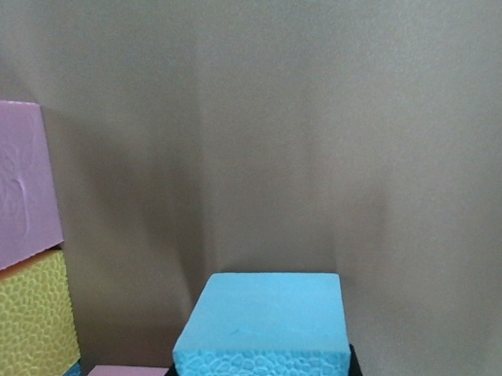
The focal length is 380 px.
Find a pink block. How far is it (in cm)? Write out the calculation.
Pixel: (18, 212)
Edges: (20, 103), (20, 260)
Span in the image = 260 - 103 = 157 px
Real span ~ 6.4 cm
Distance from the camera = focal length * real span / span in the image = 380 * 6.4 / 157 = 15.5 cm
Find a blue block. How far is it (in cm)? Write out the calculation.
Pixel: (262, 350)
Edges: (177, 367), (348, 367)
Span in the image = 348 - 177 = 171 px
Real span ~ 5.6 cm
Distance from the camera = focal length * real span / span in the image = 380 * 5.6 / 171 = 12.4 cm
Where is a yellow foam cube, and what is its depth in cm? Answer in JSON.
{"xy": [27, 331], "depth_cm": 16.0}
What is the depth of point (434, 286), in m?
0.176
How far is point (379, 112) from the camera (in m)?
0.156
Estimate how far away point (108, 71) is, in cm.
15.7
